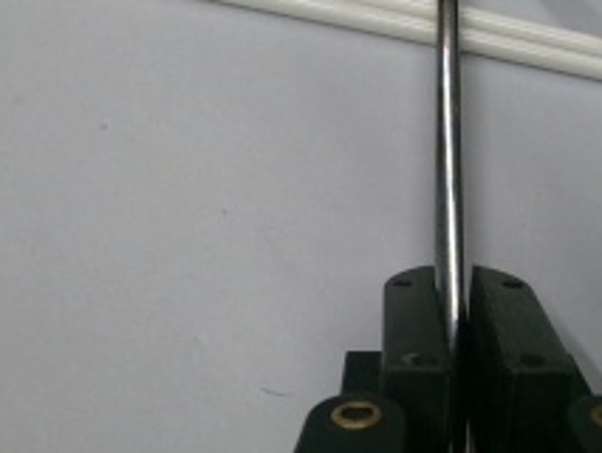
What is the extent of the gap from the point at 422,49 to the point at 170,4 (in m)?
0.062

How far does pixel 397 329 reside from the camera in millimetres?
81

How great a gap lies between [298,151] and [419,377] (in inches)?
2.79

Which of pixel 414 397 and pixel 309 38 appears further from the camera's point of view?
pixel 309 38

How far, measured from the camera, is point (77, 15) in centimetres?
16.0

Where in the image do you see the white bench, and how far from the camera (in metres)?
(74, 259), 0.130 metres

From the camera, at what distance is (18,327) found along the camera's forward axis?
12.5cm

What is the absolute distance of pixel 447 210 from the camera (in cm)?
11.7

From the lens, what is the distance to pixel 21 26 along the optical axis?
162 mm

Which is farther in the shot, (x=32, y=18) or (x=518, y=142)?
(x=32, y=18)

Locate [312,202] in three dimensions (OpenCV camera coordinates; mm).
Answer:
(3, -5, 126)

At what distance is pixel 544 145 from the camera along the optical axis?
0.399 ft

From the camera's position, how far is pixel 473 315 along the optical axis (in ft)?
0.291

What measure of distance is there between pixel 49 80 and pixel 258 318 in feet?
0.259

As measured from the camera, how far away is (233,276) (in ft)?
0.399

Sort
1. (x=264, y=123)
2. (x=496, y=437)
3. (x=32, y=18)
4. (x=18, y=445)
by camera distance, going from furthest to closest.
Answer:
(x=32, y=18), (x=264, y=123), (x=18, y=445), (x=496, y=437)

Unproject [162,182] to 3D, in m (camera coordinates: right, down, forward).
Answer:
(-0.028, -0.009, 0.134)
